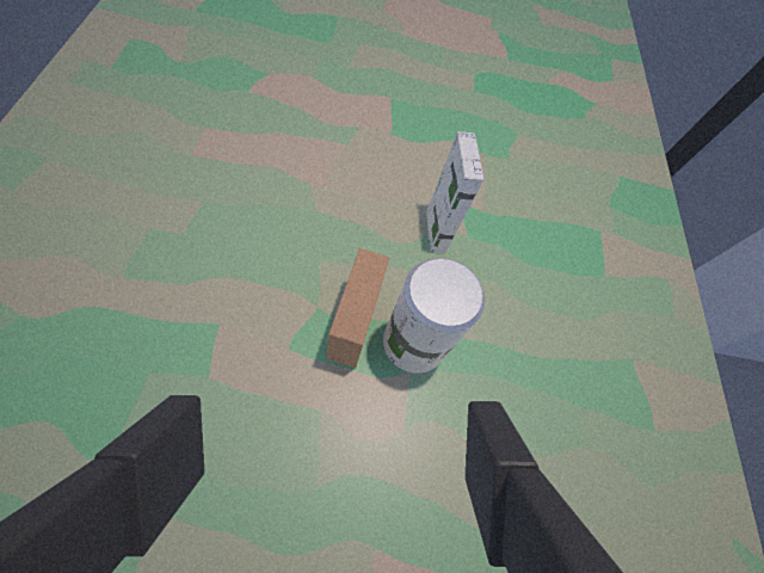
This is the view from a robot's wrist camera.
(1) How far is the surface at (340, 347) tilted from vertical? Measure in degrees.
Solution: 0 degrees
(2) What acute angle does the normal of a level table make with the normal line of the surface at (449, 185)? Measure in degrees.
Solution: 90 degrees
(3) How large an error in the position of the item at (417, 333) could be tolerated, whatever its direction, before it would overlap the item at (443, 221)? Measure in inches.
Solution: 3.2 inches
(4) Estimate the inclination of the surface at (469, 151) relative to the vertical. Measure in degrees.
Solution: 90 degrees
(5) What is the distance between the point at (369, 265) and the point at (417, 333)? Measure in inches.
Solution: 3.5 inches
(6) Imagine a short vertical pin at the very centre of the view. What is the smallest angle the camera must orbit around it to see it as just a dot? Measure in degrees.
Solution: 28 degrees
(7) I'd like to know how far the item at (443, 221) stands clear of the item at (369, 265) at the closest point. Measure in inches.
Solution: 3.1 inches
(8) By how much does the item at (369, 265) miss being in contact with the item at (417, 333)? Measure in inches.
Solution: 0.7 inches
